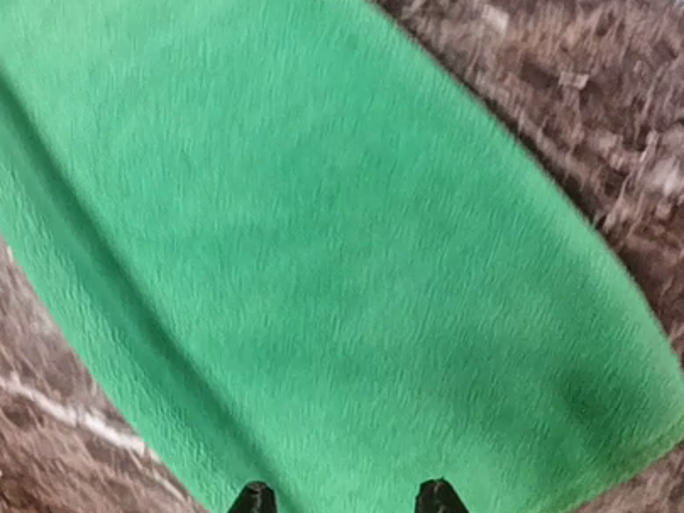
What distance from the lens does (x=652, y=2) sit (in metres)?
0.15

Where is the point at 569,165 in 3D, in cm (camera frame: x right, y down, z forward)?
(6.6, -2.6, 15.7)

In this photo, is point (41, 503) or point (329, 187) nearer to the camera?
point (329, 187)

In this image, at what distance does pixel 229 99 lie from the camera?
16.3cm

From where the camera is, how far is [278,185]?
162 millimetres

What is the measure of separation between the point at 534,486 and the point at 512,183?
0.290ft

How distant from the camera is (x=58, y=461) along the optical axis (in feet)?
0.59

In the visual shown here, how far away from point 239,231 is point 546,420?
0.338 feet

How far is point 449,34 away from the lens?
0.16 meters

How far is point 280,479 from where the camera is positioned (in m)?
0.17

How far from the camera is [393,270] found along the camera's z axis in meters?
0.16

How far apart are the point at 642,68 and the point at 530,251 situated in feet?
0.22

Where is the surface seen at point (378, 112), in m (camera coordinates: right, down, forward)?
(0.010, -0.040, 0.158)

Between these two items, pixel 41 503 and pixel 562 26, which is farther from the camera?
pixel 41 503

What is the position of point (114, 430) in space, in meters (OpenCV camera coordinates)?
(-0.075, 0.059, 0.178)

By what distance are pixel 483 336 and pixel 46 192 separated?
0.14 meters

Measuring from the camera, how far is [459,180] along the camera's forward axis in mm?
155

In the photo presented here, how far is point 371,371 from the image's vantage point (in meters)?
0.16

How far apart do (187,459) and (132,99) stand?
113 millimetres

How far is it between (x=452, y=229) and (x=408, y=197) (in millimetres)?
15

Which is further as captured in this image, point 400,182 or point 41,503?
point 41,503
